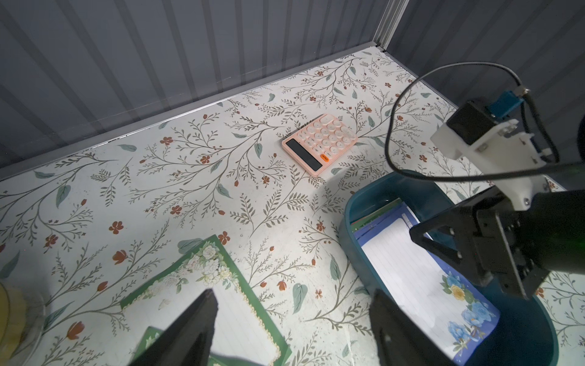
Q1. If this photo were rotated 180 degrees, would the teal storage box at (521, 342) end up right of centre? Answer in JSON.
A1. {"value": "no"}

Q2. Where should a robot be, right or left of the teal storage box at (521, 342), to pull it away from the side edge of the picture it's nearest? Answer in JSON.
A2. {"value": "left"}

